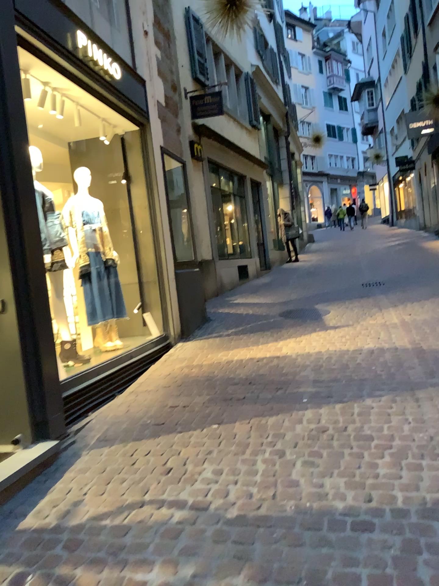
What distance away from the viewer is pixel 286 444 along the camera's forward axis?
2.86 m

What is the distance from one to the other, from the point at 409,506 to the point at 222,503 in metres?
0.84

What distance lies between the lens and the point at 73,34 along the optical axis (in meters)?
4.02

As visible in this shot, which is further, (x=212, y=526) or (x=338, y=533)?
(x=212, y=526)

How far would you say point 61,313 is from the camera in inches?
147

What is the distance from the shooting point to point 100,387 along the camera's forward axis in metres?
4.02

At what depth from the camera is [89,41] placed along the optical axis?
172 inches

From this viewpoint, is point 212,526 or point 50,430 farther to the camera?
point 50,430

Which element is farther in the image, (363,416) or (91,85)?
(91,85)

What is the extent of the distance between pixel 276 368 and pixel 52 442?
1997mm

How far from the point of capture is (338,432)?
2912 millimetres

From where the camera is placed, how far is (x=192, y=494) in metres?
2.41

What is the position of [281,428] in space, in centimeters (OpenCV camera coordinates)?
(40, 90, 308)

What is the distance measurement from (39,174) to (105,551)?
2964 mm

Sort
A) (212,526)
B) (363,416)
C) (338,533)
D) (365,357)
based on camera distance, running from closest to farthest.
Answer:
(338,533) < (212,526) < (363,416) < (365,357)

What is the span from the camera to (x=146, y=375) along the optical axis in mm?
4449

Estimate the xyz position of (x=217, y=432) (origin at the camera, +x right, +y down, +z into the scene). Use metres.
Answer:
(-0.01, 0.94, 3.12)

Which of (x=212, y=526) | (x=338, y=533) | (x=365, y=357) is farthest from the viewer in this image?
(x=365, y=357)

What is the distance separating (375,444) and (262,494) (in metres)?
0.77

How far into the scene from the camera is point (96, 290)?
4969 mm

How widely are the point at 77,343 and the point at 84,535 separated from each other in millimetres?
2292

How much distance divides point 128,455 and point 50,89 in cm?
312

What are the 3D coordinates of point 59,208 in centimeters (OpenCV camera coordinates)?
(-140, -69, 428)
